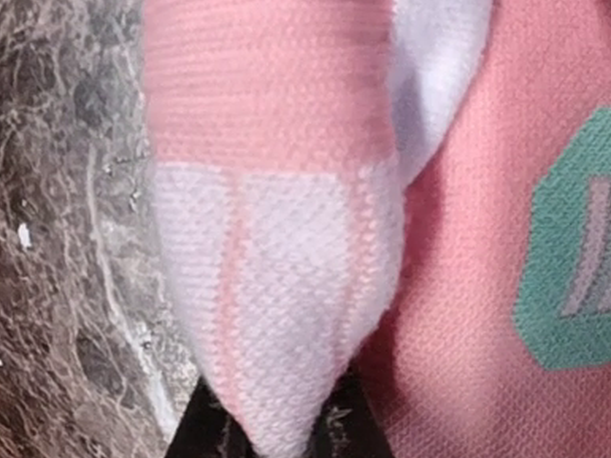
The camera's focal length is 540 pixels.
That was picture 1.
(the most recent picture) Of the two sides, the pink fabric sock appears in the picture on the right.
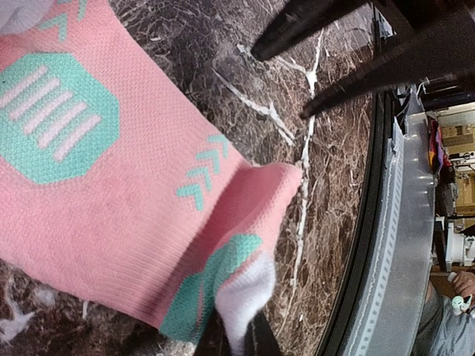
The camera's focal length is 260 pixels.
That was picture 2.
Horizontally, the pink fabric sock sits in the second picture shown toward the left.
